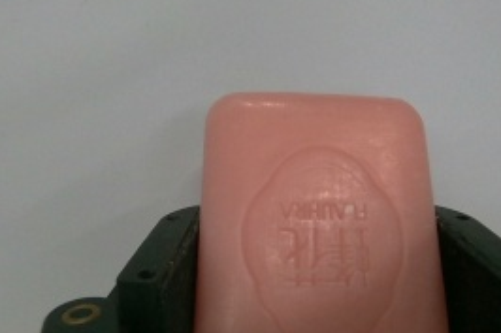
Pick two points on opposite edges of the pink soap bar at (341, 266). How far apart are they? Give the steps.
Real span ≈ 4.8 cm
Edge pixels: (198, 266), (437, 266)
Apparent span = 437 − 198 = 239 px
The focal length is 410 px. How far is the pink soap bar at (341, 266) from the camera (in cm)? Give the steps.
Distance = focal length × real span / apparent span = 410 × 4.8 / 239 = 8.2 cm
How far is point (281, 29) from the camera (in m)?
0.138
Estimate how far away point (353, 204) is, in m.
0.082
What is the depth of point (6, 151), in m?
0.118
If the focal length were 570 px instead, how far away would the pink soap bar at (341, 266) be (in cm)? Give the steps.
Distance = focal length × real span / apparent span = 570 × 4.8 / 239 = 11.4 cm
